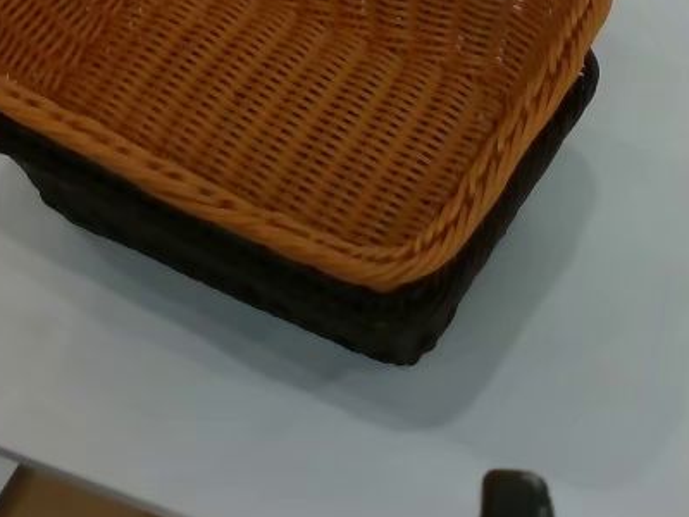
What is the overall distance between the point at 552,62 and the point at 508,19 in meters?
0.084

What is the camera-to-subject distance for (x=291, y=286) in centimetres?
47.3

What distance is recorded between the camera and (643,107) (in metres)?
0.613

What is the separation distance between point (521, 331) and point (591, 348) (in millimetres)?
37

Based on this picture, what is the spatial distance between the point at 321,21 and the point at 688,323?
0.263 metres

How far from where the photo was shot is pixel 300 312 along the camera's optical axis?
508mm

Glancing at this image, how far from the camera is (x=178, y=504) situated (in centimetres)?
50.7

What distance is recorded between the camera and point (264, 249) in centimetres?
46.3

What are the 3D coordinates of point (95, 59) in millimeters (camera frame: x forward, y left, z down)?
(592, 137, -110)

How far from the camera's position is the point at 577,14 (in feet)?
1.518

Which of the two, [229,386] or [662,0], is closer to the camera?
[229,386]

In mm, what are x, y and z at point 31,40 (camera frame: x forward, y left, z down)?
(567, 164, -115)

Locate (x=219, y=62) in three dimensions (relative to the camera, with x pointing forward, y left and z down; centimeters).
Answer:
(59.2, 7.0, -10.9)

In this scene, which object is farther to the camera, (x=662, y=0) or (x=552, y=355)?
(x=662, y=0)

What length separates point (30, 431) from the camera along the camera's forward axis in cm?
53.7

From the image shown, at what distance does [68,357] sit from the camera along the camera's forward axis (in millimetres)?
559

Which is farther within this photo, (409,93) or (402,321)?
(409,93)

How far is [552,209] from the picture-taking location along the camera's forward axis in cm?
57.9

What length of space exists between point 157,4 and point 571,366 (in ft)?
1.017

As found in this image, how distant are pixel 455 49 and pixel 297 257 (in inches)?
7.52

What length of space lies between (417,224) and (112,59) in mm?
202
